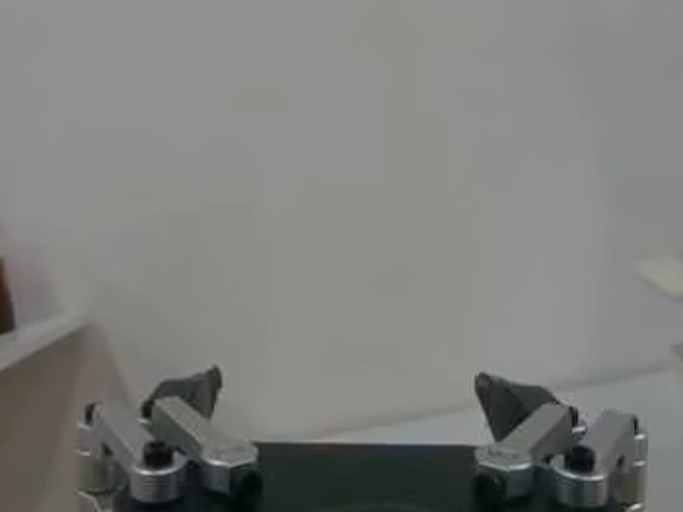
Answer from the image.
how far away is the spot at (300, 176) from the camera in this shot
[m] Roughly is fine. 0.69 m
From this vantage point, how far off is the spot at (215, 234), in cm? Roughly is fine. 71 cm
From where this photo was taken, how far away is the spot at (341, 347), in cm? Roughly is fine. 72 cm
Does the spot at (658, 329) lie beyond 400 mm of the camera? yep
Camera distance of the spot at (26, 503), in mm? 791 mm
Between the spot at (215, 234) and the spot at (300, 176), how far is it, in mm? 117 mm
